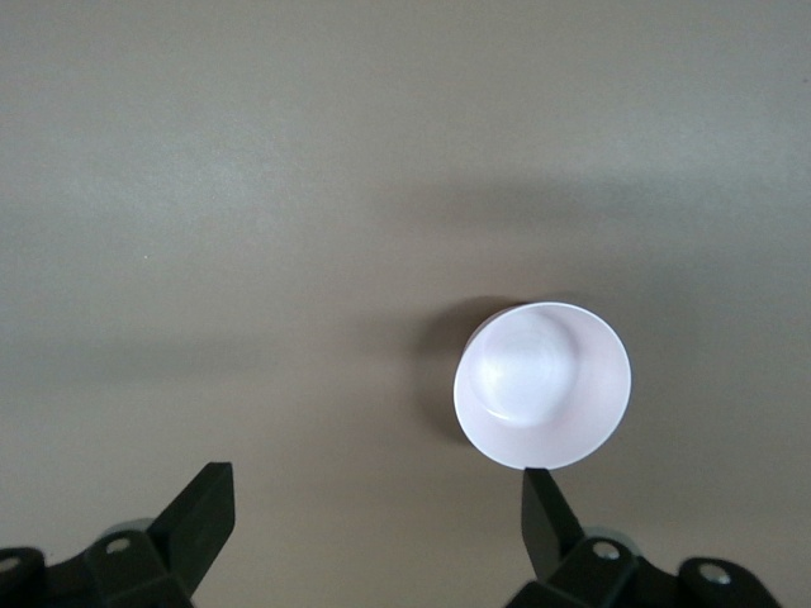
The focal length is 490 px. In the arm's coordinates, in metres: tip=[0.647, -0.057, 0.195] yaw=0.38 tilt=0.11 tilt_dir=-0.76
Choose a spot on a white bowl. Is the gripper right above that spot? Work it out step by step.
White bowl: at (541, 386)
Where the gripper would land: (382, 343)
Offset right in the image ≈ 0.121 m
Offset up in the image ≈ -0.040 m
Image right, in the arm's axes = (cos(yaw), sin(yaw)) = (cos(0.38), sin(0.38)) = (0.929, 0.371)
Image up, in the arm's axes = (-sin(yaw), cos(yaw)) = (-0.371, 0.929)
Move = offset right · image right + offset up · image up = 0.121 · (0.929, 0.371) + (-0.040) · (-0.371, 0.929) = (0.127, 0.008) m
New position = tip + move = (0.647, -0.057) + (0.127, 0.008) = (0.774, -0.049) m
Length of the move = √(0.127² + 0.008²) = 0.127 m
Lined up (within 0.02 m)? 0.127 ≥ 0.02, so no
